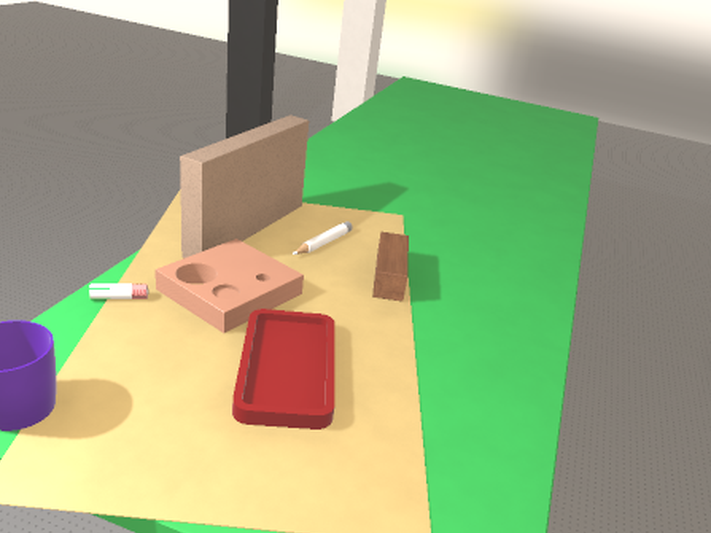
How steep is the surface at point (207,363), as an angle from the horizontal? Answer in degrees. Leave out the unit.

0

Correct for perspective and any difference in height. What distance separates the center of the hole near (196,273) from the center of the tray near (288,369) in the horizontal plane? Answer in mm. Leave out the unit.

186

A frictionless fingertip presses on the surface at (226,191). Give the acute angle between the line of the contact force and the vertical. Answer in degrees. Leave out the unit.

90

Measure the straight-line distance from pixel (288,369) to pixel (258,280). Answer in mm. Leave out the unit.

155

